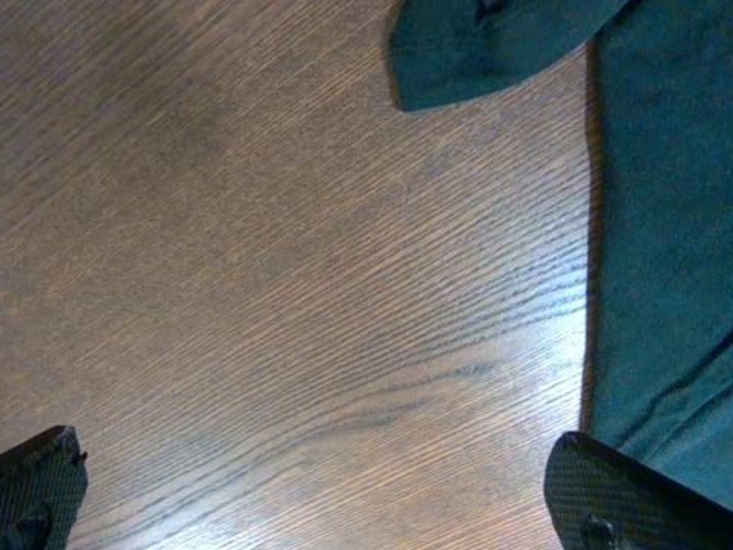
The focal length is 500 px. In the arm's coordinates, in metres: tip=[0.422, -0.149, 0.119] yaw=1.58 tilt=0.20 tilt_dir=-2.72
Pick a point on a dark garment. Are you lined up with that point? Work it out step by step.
Dark garment: at (703, 68)
Spot straight below the gripper: (340, 283)
Offset right in the picture: about 0.133 m
Offset up in the picture: about 0.087 m
Picture right, in the arm's axes = (cos(yaw), sin(yaw)) = (cos(1.58), sin(1.58)) = (-0.009, 1.000)
Picture up, in the arm's axes = (-sin(yaw), cos(yaw)) = (-1.000, -0.009)
Move = offset right * picture right + offset up * picture up = 0.133 * (-0.009, 1.000) + 0.087 * (-1.000, -0.009) = (-0.088, 0.132) m
New position = tip + move = (0.422, -0.149) + (-0.088, 0.132) = (0.334, -0.017) m
Length of the move = sqrt((-0.088)^2 + 0.132^2) = 0.159 m
Lined up (within 0.02 m)? 0.159 >= 0.02, so no
